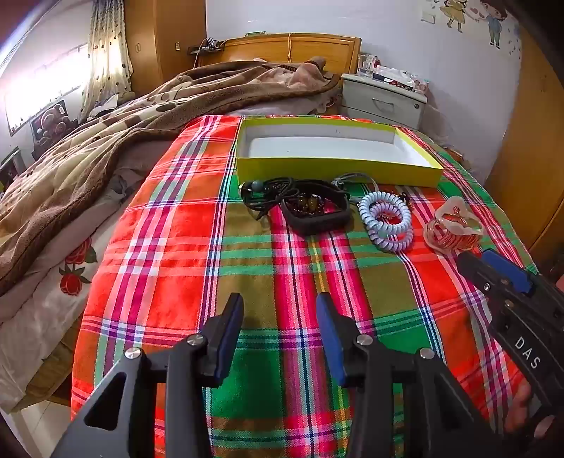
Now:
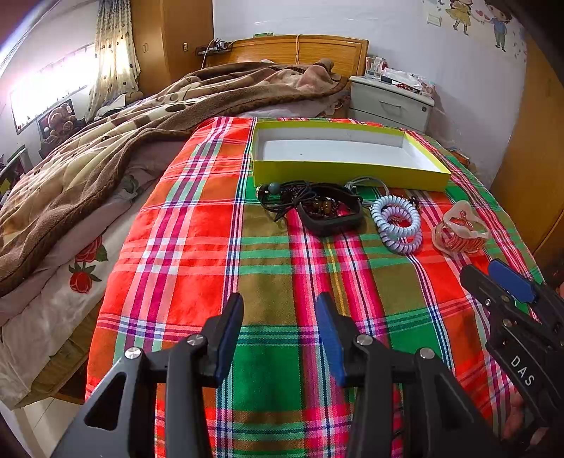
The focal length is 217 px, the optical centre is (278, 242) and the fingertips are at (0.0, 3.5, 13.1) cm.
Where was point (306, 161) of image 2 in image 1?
[291, 158]
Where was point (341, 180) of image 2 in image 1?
[328, 177]
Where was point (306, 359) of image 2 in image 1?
[288, 365]
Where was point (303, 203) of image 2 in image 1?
[286, 200]
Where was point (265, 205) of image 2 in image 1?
[248, 203]
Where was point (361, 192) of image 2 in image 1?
[349, 188]
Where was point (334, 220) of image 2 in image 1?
[319, 217]
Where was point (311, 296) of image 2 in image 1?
[293, 298]
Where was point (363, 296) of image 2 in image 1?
[349, 297]
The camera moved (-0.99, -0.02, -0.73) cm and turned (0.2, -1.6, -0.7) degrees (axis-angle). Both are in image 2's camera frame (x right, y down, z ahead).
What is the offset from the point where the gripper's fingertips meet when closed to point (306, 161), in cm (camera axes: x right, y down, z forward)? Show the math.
In image 1: (291, 158)
Lens distortion: small
With the camera's turn undone = (291, 158) rotated by (-0.2, 1.6, 0.7) degrees = (298, 159)
Disparity in x = 298 − 306 = -8 px, too small to triangulate
Depth by eye ≈ 21.9 cm
Right of the camera ≈ 2.9 cm
Down from the camera ≈ -8.6 cm
From the fingertips = (right, down, depth) − fingertips = (2.9, -8.6, 21.9) − (0.0, 3.5, 13.1) = (2.9, -12.1, 8.8) cm
Would the fingertips close on that exact spot? no
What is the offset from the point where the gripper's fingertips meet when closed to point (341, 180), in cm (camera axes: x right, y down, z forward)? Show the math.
In image 1: (328, 177)
Lens distortion: small
With the camera's turn undone = (328, 177) rotated by (-0.2, 1.6, 0.7) degrees = (335, 178)
Disparity in x = 335 − 341 = -6 px, too small to triangulate
Depth by eye ≈ 23.9 cm
Right of the camera ≈ 7.3 cm
Down from the camera ≈ -7.2 cm
From the fingertips = (right, down, depth) − fingertips = (7.3, -7.2, 23.9) − (0.0, 3.5, 13.1) = (7.3, -10.7, 10.8) cm
Would the fingertips close on that exact spot? no
